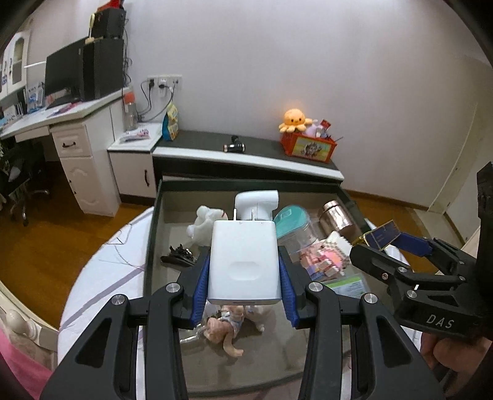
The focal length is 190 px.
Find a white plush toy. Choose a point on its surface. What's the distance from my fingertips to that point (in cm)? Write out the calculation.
Where the fingertips would meet: pixel (241, 251), depth ≈ 13.1 cm
White plush toy: pixel (202, 223), depth ≈ 19.5 cm
Forward = object depth - fingertip depth = 19.5 - 13.1 = 6.4 cm
Right of the fingertips ≈ -4.1 cm
Down from the fingertips ≈ -1.3 cm
Total distance = √(forward² + right² + down²) = √(6.4² + (-4.1)² + (-1.3)²) = 7.7 cm
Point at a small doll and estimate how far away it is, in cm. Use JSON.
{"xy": [223, 328], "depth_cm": 13.3}
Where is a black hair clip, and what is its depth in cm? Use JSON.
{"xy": [179, 255], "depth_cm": 19.9}
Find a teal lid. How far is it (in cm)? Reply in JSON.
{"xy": [291, 220], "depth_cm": 21.7}
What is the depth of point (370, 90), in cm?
100.3
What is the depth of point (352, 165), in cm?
147.2
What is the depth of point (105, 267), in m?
0.177
